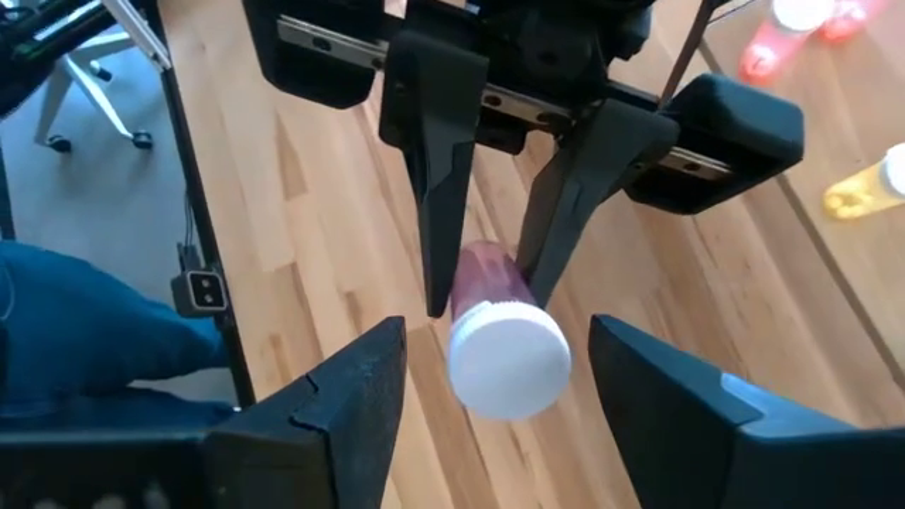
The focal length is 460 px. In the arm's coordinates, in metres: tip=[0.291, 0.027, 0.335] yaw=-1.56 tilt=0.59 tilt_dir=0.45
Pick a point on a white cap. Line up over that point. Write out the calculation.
White cap: pixel (511, 362)
Going straight down, the gripper lands at: (506, 333)
Error right in the image ≈ 0.002 m
Error up in the image ≈ -0.007 m
Image right, in the arm's axes = (cos(yaw), sin(yaw)) = (cos(-1.56), sin(-1.56)) = (0.011, -1.000)
Image up, in the arm's axes = (-sin(yaw), cos(yaw)) = (1.000, 0.011)
Move = error right * image right + error up * image up = 0.002 * (0.011, -1.000) + (-0.007) * (1.000, 0.011) = (-0.007, -0.002) m
Target = tip + move = (0.291, 0.027) + (-0.007, -0.002) = (0.284, 0.025) m
Distance to move = sqrt((-0.007)^2 + (-0.002)^2) = 0.007 m
Lined up before moving (within 0.02 m)? 0.007 < 0.02, so yes
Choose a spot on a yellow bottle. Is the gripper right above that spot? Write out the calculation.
Yellow bottle: pixel (856, 191)
Going straight down, the gripper lands at: (506, 333)
Error right in the image ≈ 0.167 m
Error up in the image ≈ 0.079 m
Image right, in the arm's axes = (cos(yaw), sin(yaw)) = (cos(-1.56), sin(-1.56)) = (0.011, -1.000)
Image up, in the arm's axes = (-sin(yaw), cos(yaw)) = (1.000, 0.011)
Move = error right * image right + error up * image up = 0.167 * (0.011, -1.000) + 0.079 * (1.000, 0.011) = (0.081, -0.166) m
Target = tip + move = (0.291, 0.027) + (0.081, -0.166) = (0.372, -0.139) m
Distance to move = sqrt(0.081^2 + (-0.166)^2) = 0.185 m
Lined up (within 0.02 m)? 0.185 >= 0.02, so no
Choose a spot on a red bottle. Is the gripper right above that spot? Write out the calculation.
Red bottle: pixel (771, 51)
Going straight down, the gripper lands at: (506, 333)
Error right in the image ≈ 0.128 m
Error up in the image ≈ 0.163 m
Image right, in the arm's axes = (cos(yaw), sin(yaw)) = (cos(-1.56), sin(-1.56)) = (0.011, -1.000)
Image up, in the arm's axes = (-sin(yaw), cos(yaw)) = (1.000, 0.011)
Move = error right * image right + error up * image up = 0.128 * (0.011, -1.000) + 0.163 * (1.000, 0.011) = (0.164, -0.126) m
Target = tip + move = (0.291, 0.027) + (0.164, -0.126) = (0.455, -0.099) m
Distance to move = sqrt(0.164^2 + (-0.126)^2) = 0.207 m
Lined up (within 0.02 m)? 0.207 >= 0.02, so no
